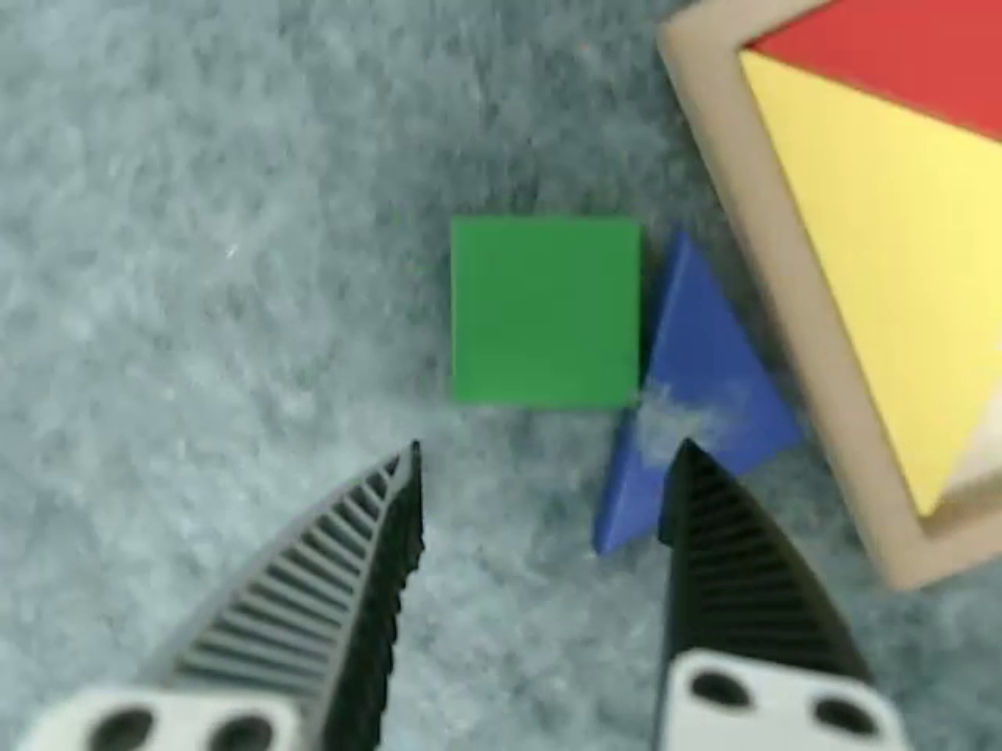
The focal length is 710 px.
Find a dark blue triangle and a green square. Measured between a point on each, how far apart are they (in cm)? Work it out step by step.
Dark blue triangle: at (711, 395), depth ≈ 13.7 cm
Green square: at (544, 288), depth ≈ 13.2 cm
Difference in the image plane ≈ 3.8 cm
Depth difference = 13.7 − 13.2 = 0.5 cm
Straight-line distance = √(difference in the image plane² + depth difference²) = √(3.8² + 0.5²) = 3.8 cm
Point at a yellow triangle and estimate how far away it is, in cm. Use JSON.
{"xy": [896, 188], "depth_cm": 12.8}
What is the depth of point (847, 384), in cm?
13.6
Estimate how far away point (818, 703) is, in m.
0.074
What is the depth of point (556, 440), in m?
0.150
